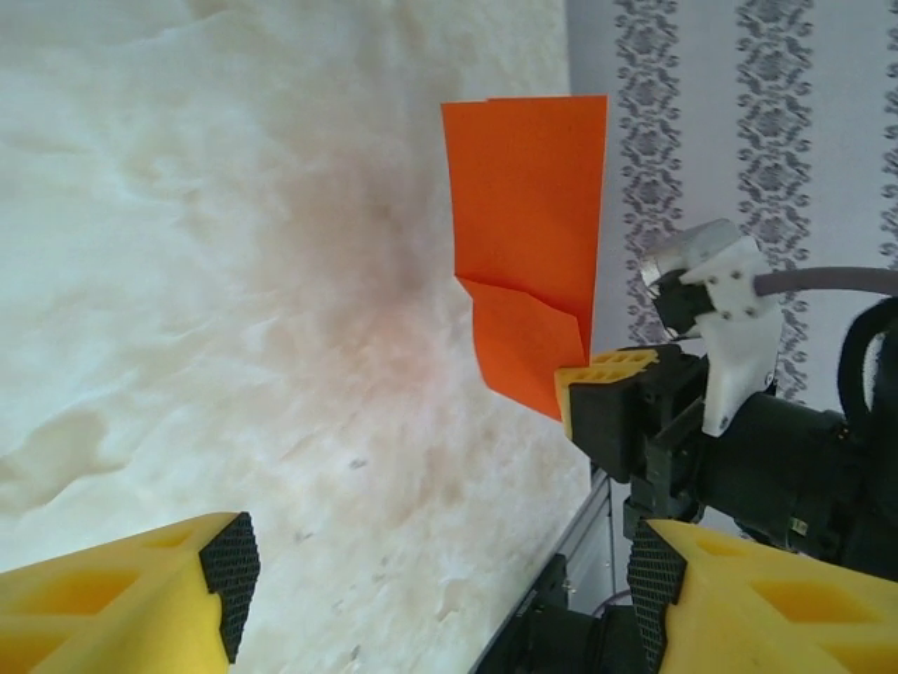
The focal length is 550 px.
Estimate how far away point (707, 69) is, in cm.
63.4
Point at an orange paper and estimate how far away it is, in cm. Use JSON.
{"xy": [531, 239], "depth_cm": 29.5}
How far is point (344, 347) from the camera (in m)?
0.311
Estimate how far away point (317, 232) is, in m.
0.292
